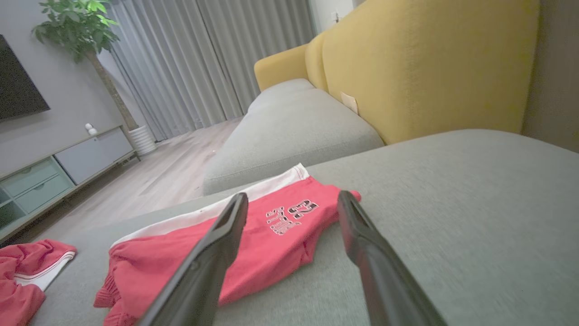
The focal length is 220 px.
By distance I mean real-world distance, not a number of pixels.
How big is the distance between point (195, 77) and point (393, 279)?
155.82 inches

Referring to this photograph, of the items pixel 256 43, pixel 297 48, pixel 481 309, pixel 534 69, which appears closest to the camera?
pixel 481 309

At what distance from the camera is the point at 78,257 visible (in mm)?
377

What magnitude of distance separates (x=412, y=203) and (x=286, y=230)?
14.9 centimetres

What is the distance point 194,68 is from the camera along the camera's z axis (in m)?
3.311

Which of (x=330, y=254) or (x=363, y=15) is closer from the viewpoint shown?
(x=330, y=254)

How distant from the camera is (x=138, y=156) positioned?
2845 millimetres

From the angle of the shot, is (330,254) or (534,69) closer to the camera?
(330,254)

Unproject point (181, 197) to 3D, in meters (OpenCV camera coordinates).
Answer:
(-0.710, 0.105, 1.456)

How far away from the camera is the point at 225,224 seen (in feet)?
0.284

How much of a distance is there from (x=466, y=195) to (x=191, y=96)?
3915 millimetres

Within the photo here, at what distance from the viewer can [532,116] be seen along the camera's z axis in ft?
1.639

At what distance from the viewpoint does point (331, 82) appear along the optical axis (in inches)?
50.88

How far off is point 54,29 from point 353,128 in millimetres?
3475

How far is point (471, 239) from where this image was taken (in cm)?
19.9

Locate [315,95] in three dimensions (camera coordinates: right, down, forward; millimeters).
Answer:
(135, -466, 1209)

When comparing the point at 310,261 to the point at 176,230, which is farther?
the point at 176,230

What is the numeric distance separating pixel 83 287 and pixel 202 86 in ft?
12.089

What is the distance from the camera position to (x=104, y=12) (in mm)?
2538

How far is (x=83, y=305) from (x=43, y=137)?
289.2cm

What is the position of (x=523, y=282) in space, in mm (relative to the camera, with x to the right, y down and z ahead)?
(175, 76, 158)

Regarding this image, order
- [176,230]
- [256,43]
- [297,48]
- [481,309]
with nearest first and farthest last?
1. [481,309]
2. [176,230]
3. [297,48]
4. [256,43]

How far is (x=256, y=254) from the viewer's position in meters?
0.228
